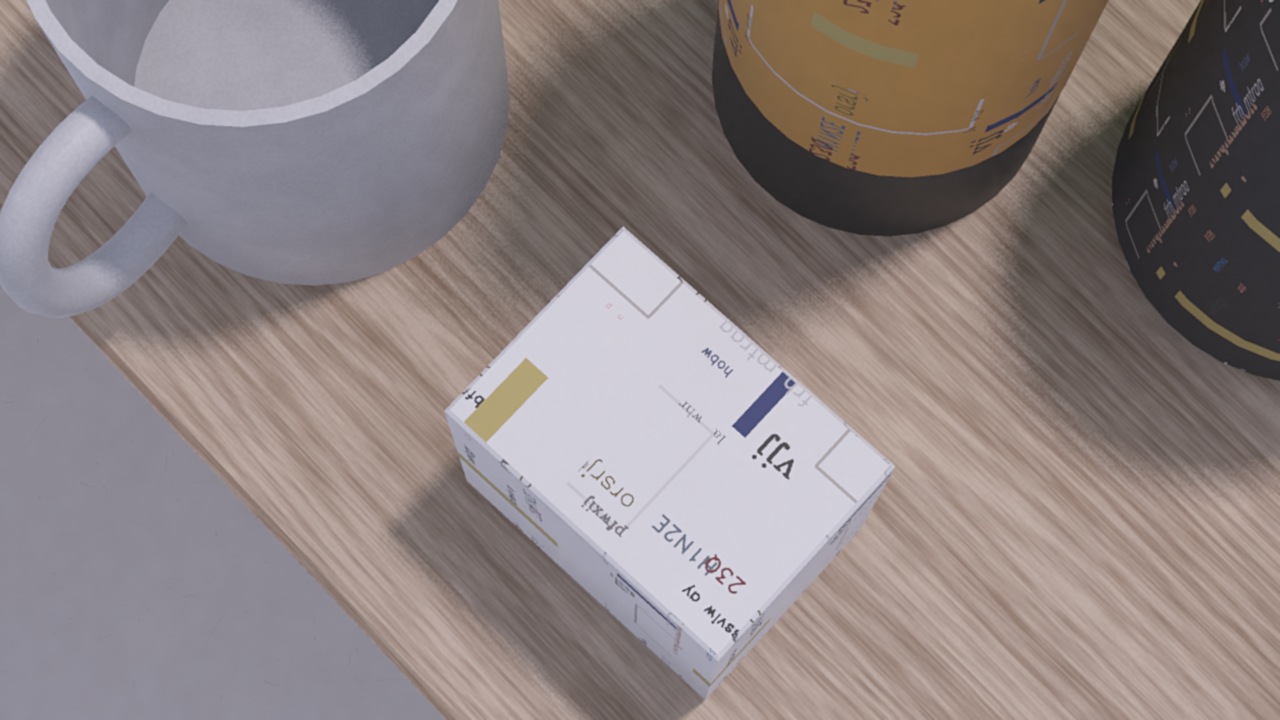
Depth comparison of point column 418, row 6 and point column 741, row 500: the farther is point column 418, row 6.
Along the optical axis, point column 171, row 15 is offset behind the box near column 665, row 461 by 8.9 centimetres.
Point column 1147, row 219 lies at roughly 47.5 centimetres from the camera.
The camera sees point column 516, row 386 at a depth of 42.7 centimetres.
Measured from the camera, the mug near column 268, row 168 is 42.7 centimetres away.
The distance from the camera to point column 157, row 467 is 142.9 centimetres.
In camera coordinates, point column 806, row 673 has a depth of 48.0 centimetres.
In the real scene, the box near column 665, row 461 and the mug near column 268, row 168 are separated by 9.2 centimetres, point to point.
